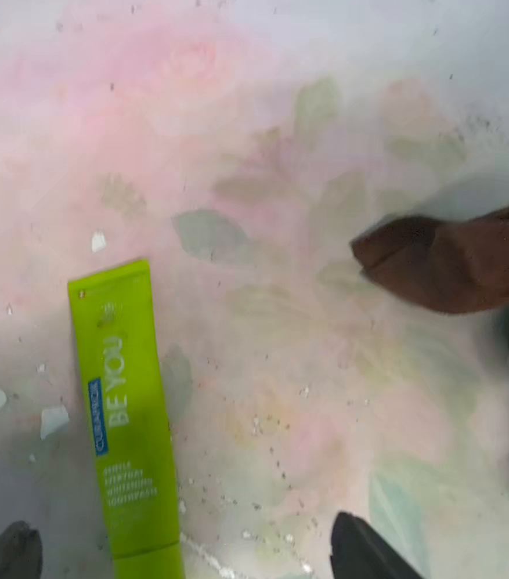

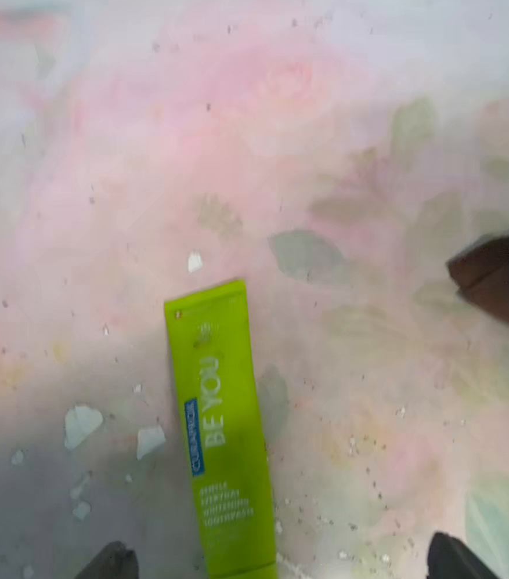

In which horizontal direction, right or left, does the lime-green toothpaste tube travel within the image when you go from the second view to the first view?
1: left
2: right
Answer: 1
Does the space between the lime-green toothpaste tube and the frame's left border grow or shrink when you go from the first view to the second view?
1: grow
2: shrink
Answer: 1
